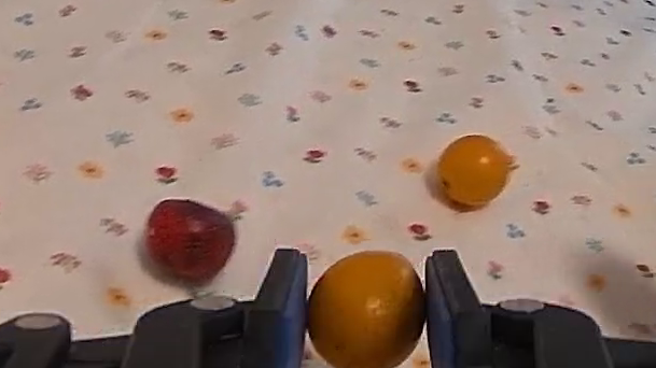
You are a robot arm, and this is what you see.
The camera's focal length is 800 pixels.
If the orange fruit near (368, 300) started tipping sideways toward the dark red fruit near (190, 237), which side of the orange fruit near (368, 300), left or right as the camera sees it, would need a brace? left
Which fits the blank to make this true, closer to or farther from: 'the orange fruit near (368, 300) is ___ the camera than the dark red fruit near (190, 237)'? closer to
Is the dark red fruit near (190, 237)'s pixel column index in the image lower than the orange fruit near (368, 300)'s? yes
Does the dark red fruit near (190, 237) miss out on being the more distant of it and the orange fruit near (368, 300) from the lens? no
